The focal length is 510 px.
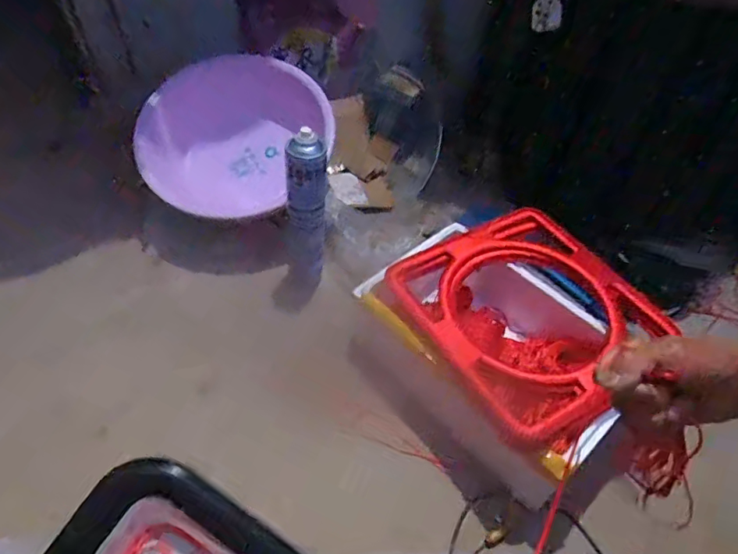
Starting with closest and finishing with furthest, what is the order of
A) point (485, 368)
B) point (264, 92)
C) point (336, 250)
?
point (485, 368) < point (336, 250) < point (264, 92)

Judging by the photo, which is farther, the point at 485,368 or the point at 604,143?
the point at 604,143

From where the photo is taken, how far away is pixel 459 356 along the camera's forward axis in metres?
0.71

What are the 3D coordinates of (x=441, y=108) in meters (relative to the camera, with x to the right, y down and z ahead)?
(0.149, -0.347, 1.059)

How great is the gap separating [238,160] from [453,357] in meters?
0.72

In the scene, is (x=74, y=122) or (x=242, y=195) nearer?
(x=74, y=122)

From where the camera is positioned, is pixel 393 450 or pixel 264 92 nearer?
pixel 393 450

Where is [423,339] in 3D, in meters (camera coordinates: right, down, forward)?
(0.080, 0.091, 0.751)

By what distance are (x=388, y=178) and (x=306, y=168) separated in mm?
389

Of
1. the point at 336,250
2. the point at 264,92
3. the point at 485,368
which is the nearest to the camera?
the point at 485,368

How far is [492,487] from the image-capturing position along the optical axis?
750 mm

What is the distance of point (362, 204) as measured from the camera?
1.05 m

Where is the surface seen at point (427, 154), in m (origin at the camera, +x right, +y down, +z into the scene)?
(0.132, -0.280, 1.170)

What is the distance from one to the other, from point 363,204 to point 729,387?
755mm

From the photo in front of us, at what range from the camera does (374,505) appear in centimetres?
82.4

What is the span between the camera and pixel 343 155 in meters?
1.22

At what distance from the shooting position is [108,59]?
89.0 centimetres

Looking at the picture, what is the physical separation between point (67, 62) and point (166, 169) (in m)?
0.30

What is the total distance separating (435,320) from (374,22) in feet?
1.99

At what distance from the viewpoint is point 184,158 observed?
3.741 ft

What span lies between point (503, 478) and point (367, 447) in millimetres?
222

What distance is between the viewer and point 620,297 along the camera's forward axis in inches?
32.17

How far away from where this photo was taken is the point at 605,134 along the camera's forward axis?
37.62 inches
